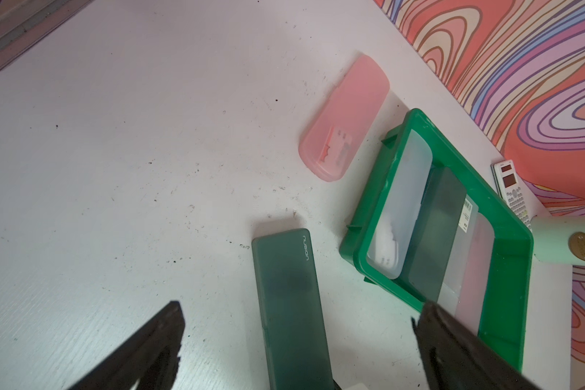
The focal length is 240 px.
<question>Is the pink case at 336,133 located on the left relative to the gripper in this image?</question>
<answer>No</answer>
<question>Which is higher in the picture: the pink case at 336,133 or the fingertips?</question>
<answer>The pink case at 336,133 is higher in the picture.</answer>
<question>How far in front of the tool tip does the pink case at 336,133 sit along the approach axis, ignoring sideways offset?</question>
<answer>I'd say 0.27 metres.</answer>
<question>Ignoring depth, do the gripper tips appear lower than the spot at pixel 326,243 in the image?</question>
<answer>Yes.</answer>
